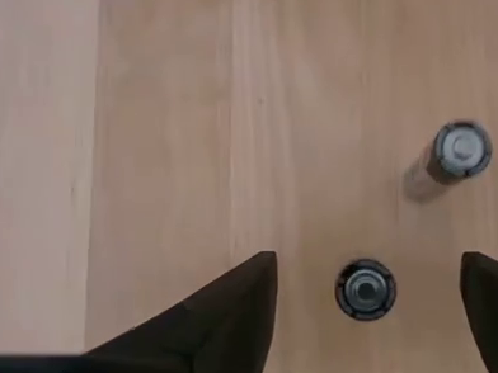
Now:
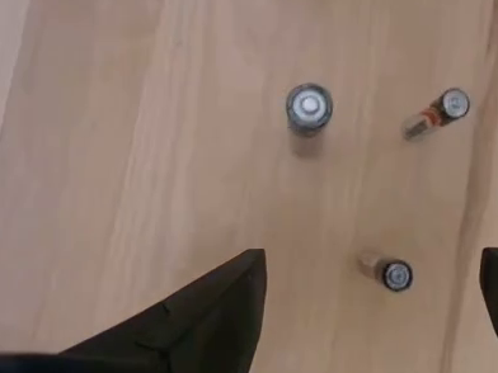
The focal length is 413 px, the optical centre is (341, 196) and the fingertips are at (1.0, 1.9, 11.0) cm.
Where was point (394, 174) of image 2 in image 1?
out of view
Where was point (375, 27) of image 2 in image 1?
[472, 40]
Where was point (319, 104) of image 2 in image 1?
[475, 145]
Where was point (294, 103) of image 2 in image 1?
[443, 148]
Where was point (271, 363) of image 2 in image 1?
out of view
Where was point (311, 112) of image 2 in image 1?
[467, 155]
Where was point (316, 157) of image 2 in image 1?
[439, 200]
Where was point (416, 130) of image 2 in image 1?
out of view
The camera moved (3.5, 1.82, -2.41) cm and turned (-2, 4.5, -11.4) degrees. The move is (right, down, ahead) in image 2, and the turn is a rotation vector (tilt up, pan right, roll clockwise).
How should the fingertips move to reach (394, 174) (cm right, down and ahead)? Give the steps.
In image 1: out of view, so can't triangulate
Depth by eye ~ 18.4 cm
Right of the camera = (x - centre x) * depth / focal length = (394 - 341) * 18.4 / 413 = 2.4 cm
Down from the camera = (y - centre y) * depth / focal length = (174 - 196) * 18.4 / 413 = -1.0 cm
From the fingertips = (right, down, depth) - fingertips = (2.4, -1.0, 18.4) - (1.0, 1.9, 11.0) = (1.4, -2.9, 7.4) cm
Between the fingers? no
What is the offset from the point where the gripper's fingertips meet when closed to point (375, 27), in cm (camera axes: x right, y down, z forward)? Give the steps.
In image 1: (472, 40)
Lens distortion: small
With the camera's turn undone = (472, 40) rotated by (2, -4.5, 11.4) degrees = (468, 53)
Shift in x = 468 - 375 = 93 px
Pixels from centre = 468 - 341 = 127 px
Depth = (focal length * move right - pixels from centre * move ahead) / shift = (413 * 3.5 - 127 * (-2.41)) / 93 = (1445.5 - (-306.07)) / 93 = 1751.57 / 93 = 18.8 cm
Right of the camera = (x - centre x) * depth / focal length = (375 - 341) * 18.8 / 413 = 1.5 cm
Down from the camera = (y - centre y) * depth / focal length = (27 - 196) * 18.8 / 413 = -7.7 cm
From the fingertips = (right, down, depth) - fingertips = (1.5, -7.7, 18.8) - (1.0, 1.9, 11.0) = (0.5, -9.6, 7.8) cm
Between the fingers? no
